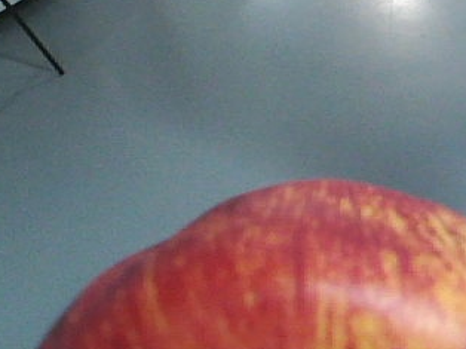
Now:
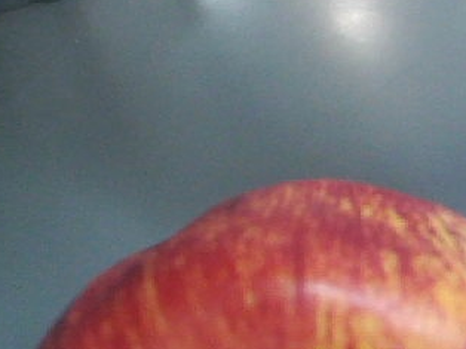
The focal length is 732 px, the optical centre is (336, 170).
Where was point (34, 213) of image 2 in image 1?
[128, 147]
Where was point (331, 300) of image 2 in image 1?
moved
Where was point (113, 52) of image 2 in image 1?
[188, 6]
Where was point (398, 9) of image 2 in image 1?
out of view
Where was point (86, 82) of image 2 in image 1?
[165, 33]
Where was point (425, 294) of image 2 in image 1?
moved
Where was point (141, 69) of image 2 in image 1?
[217, 21]
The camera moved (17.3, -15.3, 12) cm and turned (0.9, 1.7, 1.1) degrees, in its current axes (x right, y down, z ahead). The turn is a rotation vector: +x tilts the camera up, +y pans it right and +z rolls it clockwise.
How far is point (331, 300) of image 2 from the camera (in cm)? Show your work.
In image 1: it moved, so can't triangulate
Depth ~ 7.3 cm
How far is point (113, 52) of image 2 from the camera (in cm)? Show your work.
In image 1: (188, 6)
Lens distortion: small
Without the rotation = (188, 6) rotated by (-0.9, -1.7, -1.1) degrees = (163, 20)
Disparity in x = 163 - 113 = 50 px
Pixels from centre = 163 - 336 = -173 px
Depth = (focal length * move right - pixels from centre * move ahead) / disparity = (732 * 17.3 - (-173) * 12) / 50 = (12663.6 - (-2076)) / 50 = 14739.6 / 50 = 294.8 cm
